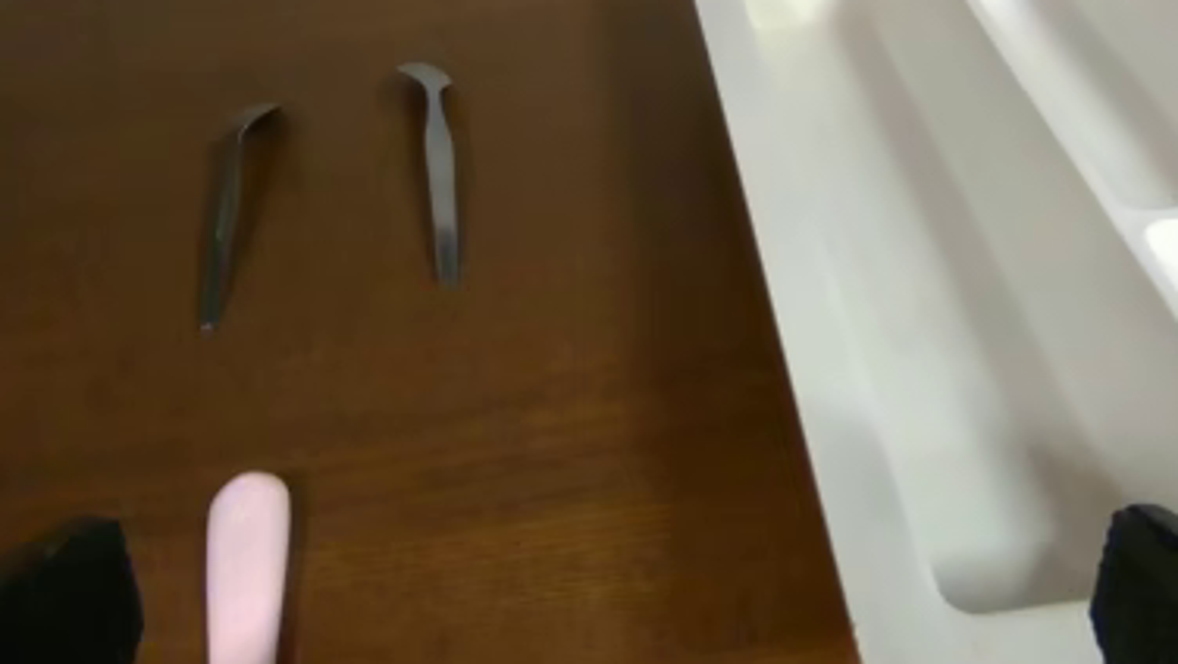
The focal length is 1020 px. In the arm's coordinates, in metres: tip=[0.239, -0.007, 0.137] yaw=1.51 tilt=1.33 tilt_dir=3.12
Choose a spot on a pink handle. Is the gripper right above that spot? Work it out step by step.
Pink handle: at (249, 584)
Where the gripper would land: below the image
Offset right in the image: about -0.113 m
Offset up in the image: about 0.084 m
Image right, in the arm's axes = (cos(yaw), sin(yaw)) = (cos(1.51), sin(1.51)) = (0.061, 0.998)
Image up, in the arm's axes = (-sin(yaw), cos(yaw)) = (-0.998, 0.061)
Move = offset right * image right + offset up * image up = -0.113 * (0.061, 0.998) + 0.084 * (-0.998, 0.061) = (-0.091, -0.108) m
Target = tip + move = (0.239, -0.007) + (-0.091, -0.108) = (0.148, -0.115) m
Length of the move = sqrt((-0.091)^2 + (-0.108)^2) = 0.141 m
Lined up (within 0.02 m)? 0.141 >= 0.02, so no
